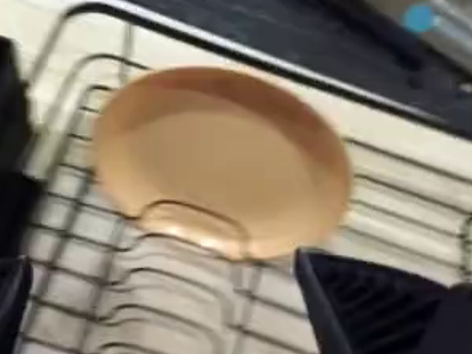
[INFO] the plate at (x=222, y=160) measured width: 174 mm
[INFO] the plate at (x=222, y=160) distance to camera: 411 mm
